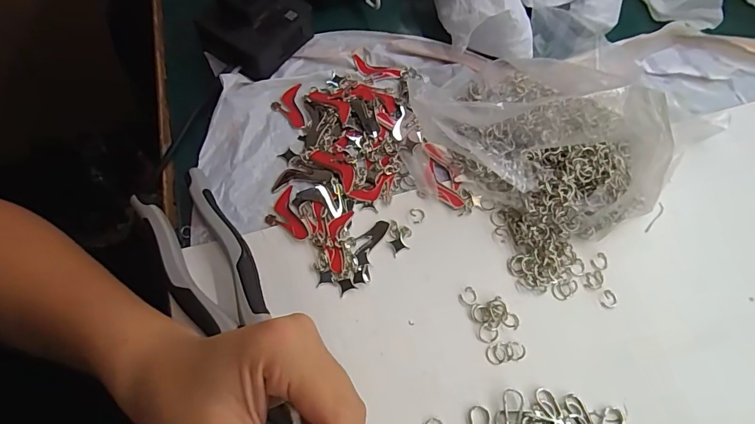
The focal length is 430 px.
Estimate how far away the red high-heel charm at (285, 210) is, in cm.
32.3
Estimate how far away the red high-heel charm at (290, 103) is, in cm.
37.0
